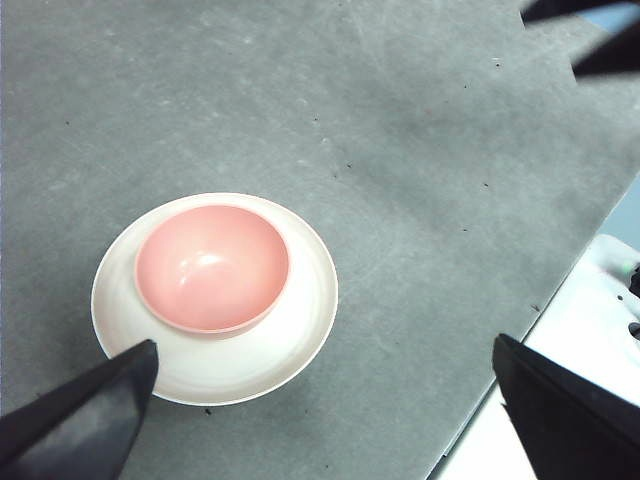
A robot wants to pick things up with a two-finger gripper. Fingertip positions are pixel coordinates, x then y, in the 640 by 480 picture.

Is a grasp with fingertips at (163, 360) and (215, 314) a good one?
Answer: Yes

